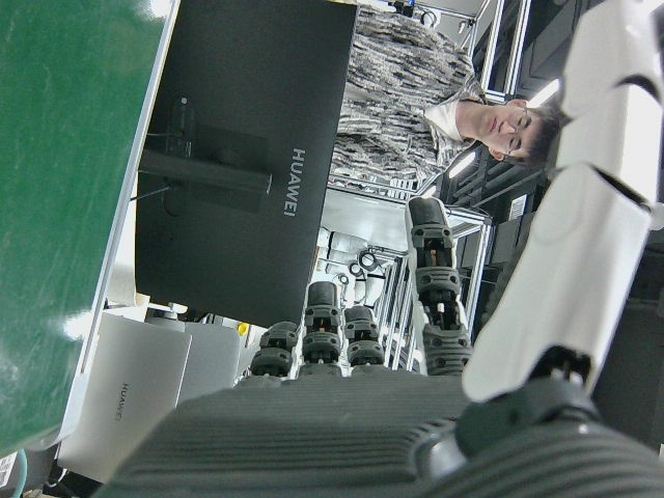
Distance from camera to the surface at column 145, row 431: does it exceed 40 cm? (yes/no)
yes
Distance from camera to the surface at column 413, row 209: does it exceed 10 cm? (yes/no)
yes
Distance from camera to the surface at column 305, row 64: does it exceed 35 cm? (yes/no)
yes
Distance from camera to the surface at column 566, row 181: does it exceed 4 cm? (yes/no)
yes
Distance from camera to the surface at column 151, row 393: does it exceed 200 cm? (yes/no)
no
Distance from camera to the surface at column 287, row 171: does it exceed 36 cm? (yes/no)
yes
